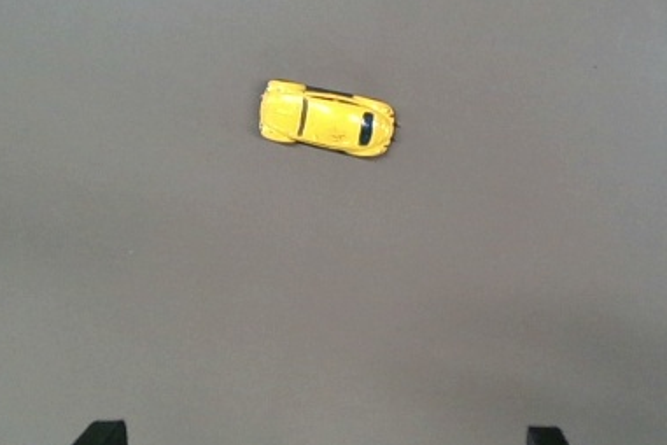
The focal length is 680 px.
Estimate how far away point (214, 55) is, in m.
0.548
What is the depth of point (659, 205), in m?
0.553
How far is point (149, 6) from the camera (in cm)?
54.3
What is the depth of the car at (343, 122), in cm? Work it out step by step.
Real size ≈ 10.8 cm
Edges: (259, 107), (395, 132)
Size in the image = sqrt((395 - 259)^2 + (132 - 107)^2) = 138 px
Distance = focal length * real size / size in the image = 680 * 10.8 / 138 = 53.2 cm
